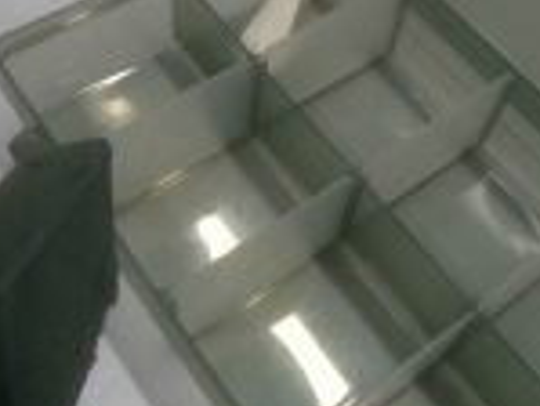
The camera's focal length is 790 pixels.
Farther one, point (396, 288) or point (505, 357)?
Answer: point (396, 288)
How far away from the viewer does point (530, 335) sit, in meters?
Answer: roughly 0.244 m
how far apart point (237, 389) and point (360, 375)
In meters, please.
Answer: roughly 0.036 m
Need depth of point (360, 375) from the camera. In meters, please.
Answer: roughly 0.236 m
how far is it point (396, 288) to point (505, 357)
In meters, please.
Answer: roughly 0.045 m
depth of point (226, 99)
In meters, please.
Answer: roughly 0.241 m
So how far away from us is point (259, 360) in this picture, in meters?
Answer: roughly 0.236 m
How far would I have to move to get from point (530, 335) to point (259, 360) in a straight line, in meters?
Answer: roughly 0.084 m
